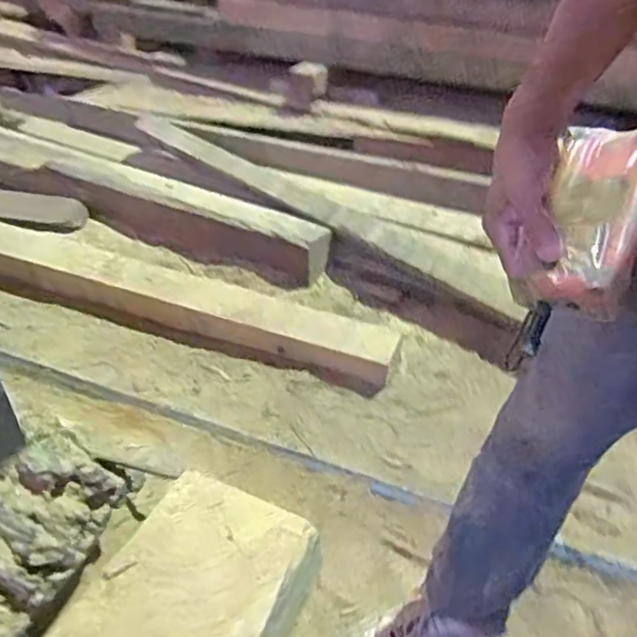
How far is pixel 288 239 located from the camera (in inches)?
64.80

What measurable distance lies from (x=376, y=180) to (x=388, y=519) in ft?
3.528

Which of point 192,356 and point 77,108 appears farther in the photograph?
point 77,108

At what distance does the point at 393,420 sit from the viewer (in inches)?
51.63

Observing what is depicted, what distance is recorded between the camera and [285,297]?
160.0 cm

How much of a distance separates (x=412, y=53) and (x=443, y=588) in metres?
1.806

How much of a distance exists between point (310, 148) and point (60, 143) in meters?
0.834

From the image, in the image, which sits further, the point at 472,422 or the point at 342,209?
the point at 342,209

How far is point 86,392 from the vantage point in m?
1.306

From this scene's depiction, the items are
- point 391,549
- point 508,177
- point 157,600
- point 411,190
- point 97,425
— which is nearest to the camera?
point 508,177

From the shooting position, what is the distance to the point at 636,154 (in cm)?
49.9

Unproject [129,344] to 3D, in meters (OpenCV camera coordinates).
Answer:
(-0.445, 0.062, 1.474)

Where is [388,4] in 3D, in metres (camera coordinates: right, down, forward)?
(0.221, -0.986, 1.952)

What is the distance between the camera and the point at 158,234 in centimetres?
174.1

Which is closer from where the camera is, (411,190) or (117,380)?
(117,380)

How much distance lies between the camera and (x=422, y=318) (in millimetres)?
1555

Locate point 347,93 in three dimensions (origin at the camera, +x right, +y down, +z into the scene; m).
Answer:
(0.102, -0.782, 2.161)

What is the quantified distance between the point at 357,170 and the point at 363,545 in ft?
3.864

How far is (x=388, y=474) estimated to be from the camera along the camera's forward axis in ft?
3.882

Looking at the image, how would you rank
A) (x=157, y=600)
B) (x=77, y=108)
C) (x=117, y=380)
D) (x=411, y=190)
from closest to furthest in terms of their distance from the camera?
1. (x=157, y=600)
2. (x=117, y=380)
3. (x=411, y=190)
4. (x=77, y=108)

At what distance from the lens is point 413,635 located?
877mm

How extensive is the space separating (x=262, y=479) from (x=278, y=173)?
3.462ft

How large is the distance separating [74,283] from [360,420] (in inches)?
32.36
